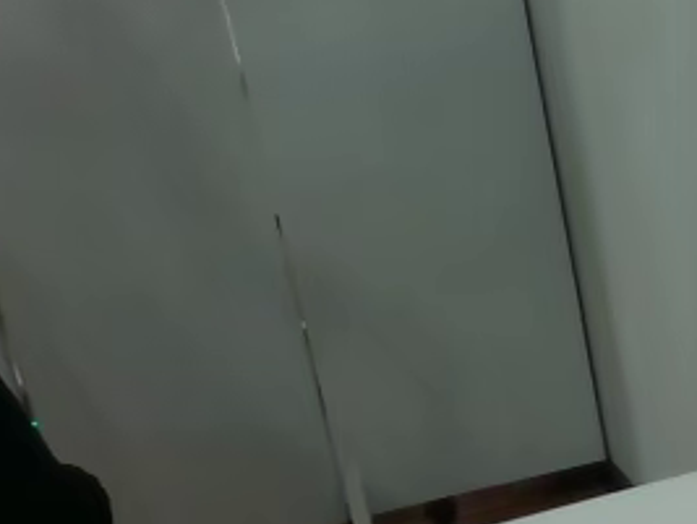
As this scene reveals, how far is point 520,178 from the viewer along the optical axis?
6.539ft

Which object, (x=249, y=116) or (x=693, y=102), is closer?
(x=693, y=102)

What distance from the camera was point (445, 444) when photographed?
2.144 meters

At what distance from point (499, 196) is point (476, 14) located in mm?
238

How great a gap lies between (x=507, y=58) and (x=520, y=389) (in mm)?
459

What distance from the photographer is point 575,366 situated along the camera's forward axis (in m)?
2.094

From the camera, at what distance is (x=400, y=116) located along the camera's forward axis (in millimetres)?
1962

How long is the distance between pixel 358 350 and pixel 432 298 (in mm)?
120

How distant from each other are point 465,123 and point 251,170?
273mm

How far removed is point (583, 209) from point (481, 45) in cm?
23.8

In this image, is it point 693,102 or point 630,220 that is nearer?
point 693,102

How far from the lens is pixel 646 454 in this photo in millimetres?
1900

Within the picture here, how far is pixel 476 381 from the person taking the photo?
2.108 meters

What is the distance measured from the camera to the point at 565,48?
178.5 centimetres

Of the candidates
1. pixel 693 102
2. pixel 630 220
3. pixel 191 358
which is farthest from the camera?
pixel 191 358

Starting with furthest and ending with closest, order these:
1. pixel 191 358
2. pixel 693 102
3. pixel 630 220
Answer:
1. pixel 191 358
2. pixel 630 220
3. pixel 693 102

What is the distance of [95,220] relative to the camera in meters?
1.991

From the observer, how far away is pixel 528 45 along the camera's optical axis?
6.345 feet

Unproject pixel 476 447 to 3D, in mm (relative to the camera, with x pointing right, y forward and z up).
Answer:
(174, 2146, -254)

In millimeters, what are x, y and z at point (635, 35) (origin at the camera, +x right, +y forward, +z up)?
(282, 1540, 224)

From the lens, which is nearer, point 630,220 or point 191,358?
point 630,220

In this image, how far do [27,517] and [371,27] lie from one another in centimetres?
80.3

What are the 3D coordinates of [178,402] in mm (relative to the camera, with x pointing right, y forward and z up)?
(-221, 2089, -185)
